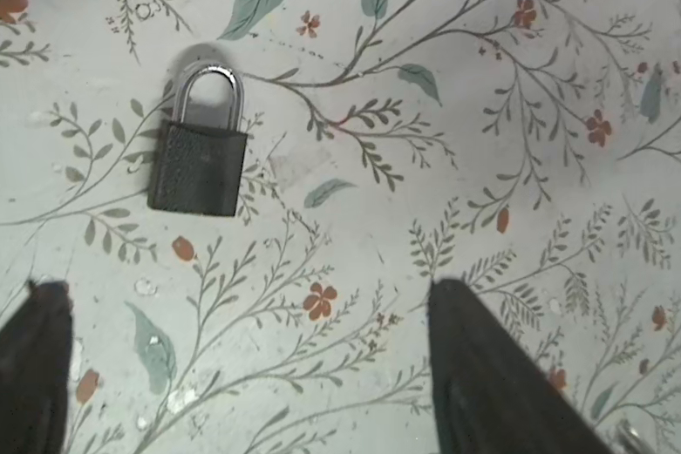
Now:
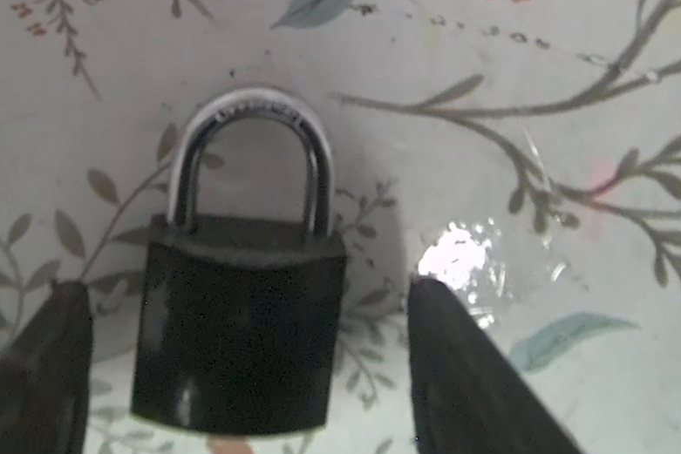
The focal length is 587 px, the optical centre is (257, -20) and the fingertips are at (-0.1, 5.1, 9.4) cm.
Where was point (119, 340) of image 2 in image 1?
[137, 186]
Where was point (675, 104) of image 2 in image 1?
[369, 86]
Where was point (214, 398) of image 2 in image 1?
[191, 195]
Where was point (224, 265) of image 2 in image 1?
[200, 132]
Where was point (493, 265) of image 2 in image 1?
[300, 154]
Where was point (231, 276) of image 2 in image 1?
[202, 137]
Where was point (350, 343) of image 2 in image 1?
[241, 190]
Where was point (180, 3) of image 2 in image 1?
[179, 24]
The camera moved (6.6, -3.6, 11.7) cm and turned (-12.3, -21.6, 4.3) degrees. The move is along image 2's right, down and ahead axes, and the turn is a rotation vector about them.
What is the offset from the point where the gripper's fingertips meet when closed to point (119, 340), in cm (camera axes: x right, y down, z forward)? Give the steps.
In image 1: (137, 186)
Lens distortion: small
Without the rotation = (137, 186) rotated by (12.3, 21.6, -4.3) degrees = (372, 51)
Shift in y = 51 - 340 = -289 px
Pixels from centre = 51 - (-20) = 71 px
Depth = (focal length * move down - pixels from centre * move ahead) / shift = (587 * (-3.6) - 71 * 11.7) / (-289) = (-2113.2 - 830.7) / (-289) = -2943.9 / (-289) = 10.2 cm
Right of the camera ≈ -2.4 cm
Down from the camera ≈ 5.9 cm
Offset = (right, down, depth) - fingertips = (-2.4, 5.9, 10.2) - (-0.1, 5.1, 9.4) = (-2.3, 0.8, 0.8) cm
Between the fingers? maybe
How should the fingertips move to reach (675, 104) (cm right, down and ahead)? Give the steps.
In image 1: (369, 86)
Lens distortion: small
Without the rotation = (369, 86) rotated by (12.3, 21.6, -4.3) degrees = (630, -55)
Shift in y = -55 - 104 = -159 px
Pixels from centre = -55 - (-20) = -35 px
Depth = (focal length * move down - pixels from centre * move ahead) / shift = (587 * (-3.6) - (-35) * 11.7) / (-159) = (-2113.2 - (-409.5)) / (-159) = -1703.7 / (-159) = 10.7 cm
Right of the camera ≈ 7.7 cm
Down from the camera ≈ 2.1 cm
Offset = (right, down, depth) - fingertips = (7.7, 2.1, 10.7) - (-0.1, 5.1, 9.4) = (7.8, -3.0, 1.3) cm
Between the fingers? no
